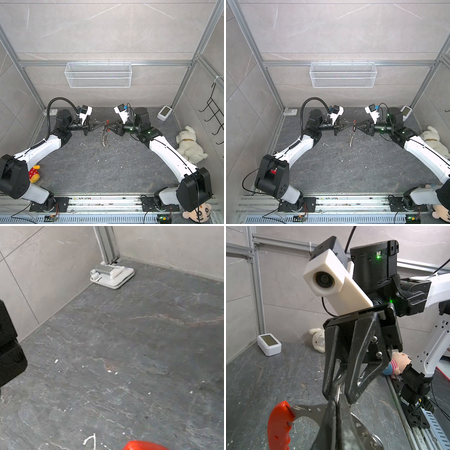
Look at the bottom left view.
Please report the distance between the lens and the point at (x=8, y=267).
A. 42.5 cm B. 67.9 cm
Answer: B.
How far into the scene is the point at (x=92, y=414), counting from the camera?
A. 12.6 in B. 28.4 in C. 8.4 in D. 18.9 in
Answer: D.
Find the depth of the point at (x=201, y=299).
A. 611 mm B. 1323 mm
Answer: A.
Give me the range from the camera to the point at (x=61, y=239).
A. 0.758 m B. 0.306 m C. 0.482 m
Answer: A.
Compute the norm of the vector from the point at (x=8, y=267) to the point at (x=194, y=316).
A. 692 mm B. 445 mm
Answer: B.
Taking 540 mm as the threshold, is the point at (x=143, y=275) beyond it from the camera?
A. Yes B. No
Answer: A.
